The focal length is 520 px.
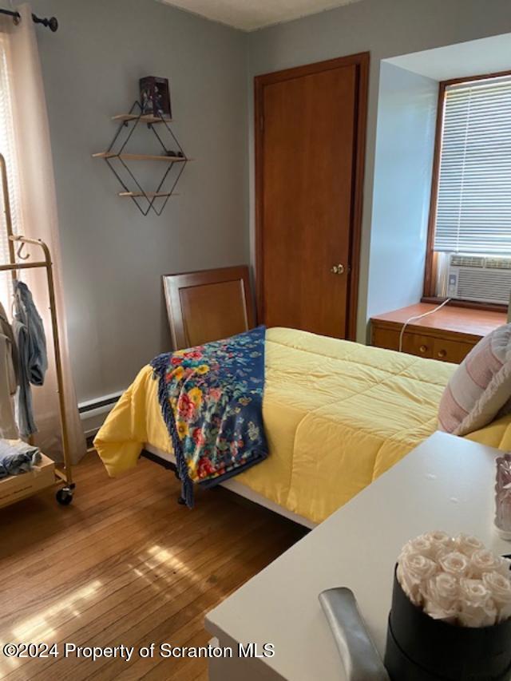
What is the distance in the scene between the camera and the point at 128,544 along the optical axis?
2270 millimetres

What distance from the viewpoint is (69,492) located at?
8.45 ft

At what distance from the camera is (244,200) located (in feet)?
13.3

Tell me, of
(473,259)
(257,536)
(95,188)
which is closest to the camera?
(257,536)

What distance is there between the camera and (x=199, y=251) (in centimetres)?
377

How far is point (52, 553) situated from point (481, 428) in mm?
1803

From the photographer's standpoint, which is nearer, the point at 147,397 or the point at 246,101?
the point at 147,397

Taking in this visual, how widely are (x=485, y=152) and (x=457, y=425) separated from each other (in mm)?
2613

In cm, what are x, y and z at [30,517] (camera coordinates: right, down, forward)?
(-108, 85, 248)

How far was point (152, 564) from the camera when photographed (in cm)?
214

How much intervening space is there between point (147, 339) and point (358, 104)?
2061mm

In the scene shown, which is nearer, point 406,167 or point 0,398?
point 0,398

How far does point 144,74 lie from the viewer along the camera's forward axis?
3197mm

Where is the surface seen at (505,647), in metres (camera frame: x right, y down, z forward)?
(0.30, 0.36, 0.61)

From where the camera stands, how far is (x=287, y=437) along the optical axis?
1986 millimetres

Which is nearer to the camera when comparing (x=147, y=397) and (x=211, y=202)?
(x=147, y=397)

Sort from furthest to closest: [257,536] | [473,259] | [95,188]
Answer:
[473,259]
[95,188]
[257,536]

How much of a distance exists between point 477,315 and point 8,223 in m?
2.92

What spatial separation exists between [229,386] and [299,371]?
0.39m

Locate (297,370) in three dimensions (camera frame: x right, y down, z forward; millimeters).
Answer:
(198, 144, 2449)

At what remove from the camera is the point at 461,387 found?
1.69m

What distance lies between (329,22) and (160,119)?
1.28 metres

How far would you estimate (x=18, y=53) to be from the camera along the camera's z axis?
254 centimetres
